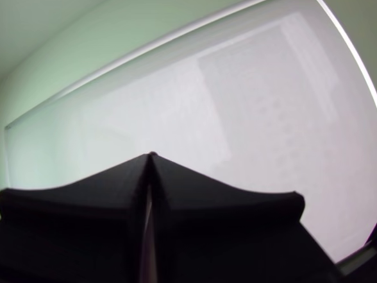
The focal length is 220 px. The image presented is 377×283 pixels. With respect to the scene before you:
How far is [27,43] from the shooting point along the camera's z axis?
0.819 metres

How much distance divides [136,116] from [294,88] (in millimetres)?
546

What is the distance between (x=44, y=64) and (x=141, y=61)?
556mm

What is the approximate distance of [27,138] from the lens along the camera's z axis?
36.01 inches

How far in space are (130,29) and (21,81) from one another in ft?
2.421

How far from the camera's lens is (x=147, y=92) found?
2.435 feet

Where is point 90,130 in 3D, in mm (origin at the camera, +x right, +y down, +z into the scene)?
(-382, -32, 804)

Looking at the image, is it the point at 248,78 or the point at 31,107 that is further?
the point at 31,107

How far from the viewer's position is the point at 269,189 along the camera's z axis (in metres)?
0.663

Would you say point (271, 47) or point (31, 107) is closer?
point (271, 47)

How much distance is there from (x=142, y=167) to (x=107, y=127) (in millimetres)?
759

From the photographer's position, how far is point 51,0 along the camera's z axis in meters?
0.641

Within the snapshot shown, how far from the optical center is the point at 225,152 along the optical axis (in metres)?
0.694

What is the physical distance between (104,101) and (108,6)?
1.367ft

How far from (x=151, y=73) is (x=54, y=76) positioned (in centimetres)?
49.6

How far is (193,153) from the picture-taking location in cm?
71.1

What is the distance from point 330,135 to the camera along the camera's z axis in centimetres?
62.1

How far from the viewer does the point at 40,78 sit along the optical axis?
872 millimetres

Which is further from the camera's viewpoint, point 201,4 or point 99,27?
point 99,27

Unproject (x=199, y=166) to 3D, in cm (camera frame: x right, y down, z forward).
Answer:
(3.7, 8.1, 70.7)

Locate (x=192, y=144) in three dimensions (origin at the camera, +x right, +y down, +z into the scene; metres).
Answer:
(0.011, 0.010, 0.711)
